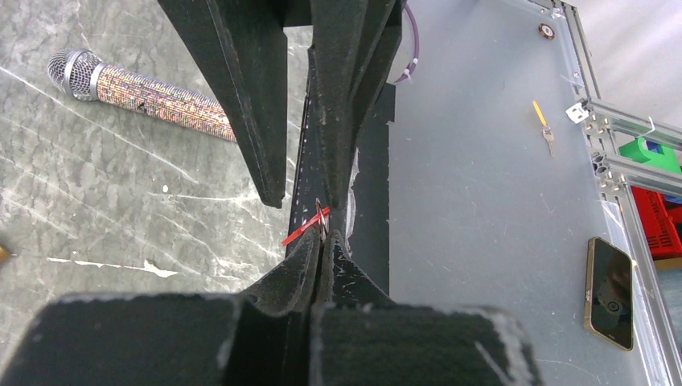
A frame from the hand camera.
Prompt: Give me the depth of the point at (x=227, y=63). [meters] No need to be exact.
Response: Roughly 0.10m.

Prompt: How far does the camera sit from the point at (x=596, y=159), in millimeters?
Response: 599mm, roughly.

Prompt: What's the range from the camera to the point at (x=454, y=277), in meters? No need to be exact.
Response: Around 0.43m.

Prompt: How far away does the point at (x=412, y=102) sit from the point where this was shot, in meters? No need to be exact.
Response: That's 0.51m.

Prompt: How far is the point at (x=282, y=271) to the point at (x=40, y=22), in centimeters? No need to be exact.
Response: It's about 48cm.

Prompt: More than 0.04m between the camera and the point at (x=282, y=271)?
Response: yes

